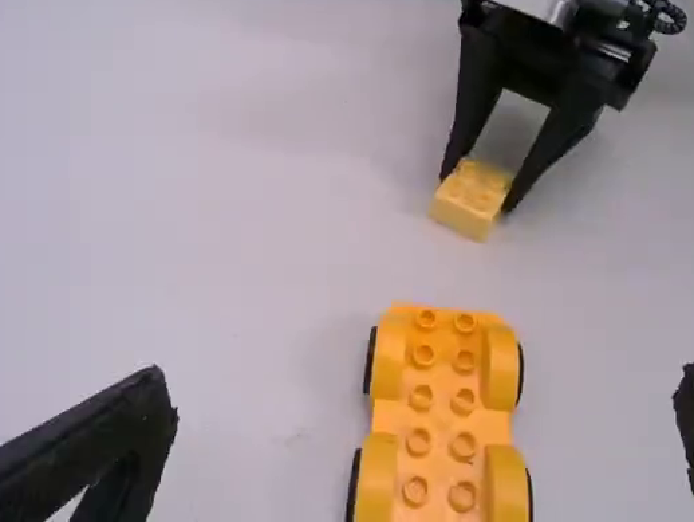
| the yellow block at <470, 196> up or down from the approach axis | Down. |
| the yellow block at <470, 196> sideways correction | Right 2 centimetres. |
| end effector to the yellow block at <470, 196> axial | 17 centimetres. |
